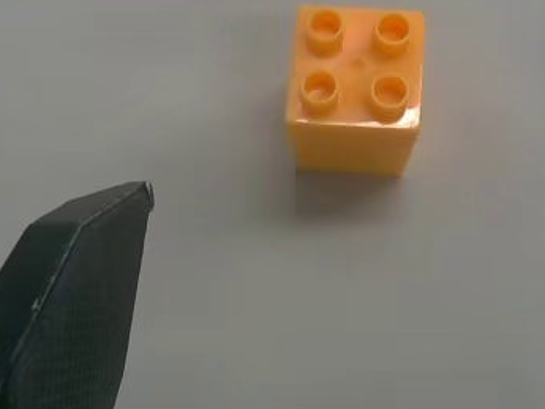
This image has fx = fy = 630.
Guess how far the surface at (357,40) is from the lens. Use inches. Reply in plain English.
The surface at (357,40) is at a depth of 6 inches.
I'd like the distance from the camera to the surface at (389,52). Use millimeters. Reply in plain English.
Along the camera's viewing axis, the surface at (389,52) is 137 millimeters out.
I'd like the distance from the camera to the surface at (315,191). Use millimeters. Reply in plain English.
The camera is separated from the surface at (315,191) by 157 millimeters.
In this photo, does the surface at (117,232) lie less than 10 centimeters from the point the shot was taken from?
yes
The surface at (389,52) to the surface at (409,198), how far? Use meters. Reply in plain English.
Measured point to point, the surface at (389,52) and the surface at (409,198) are 0.04 meters apart.
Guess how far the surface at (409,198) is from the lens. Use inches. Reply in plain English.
The range from the camera to the surface at (409,198) is 6 inches.
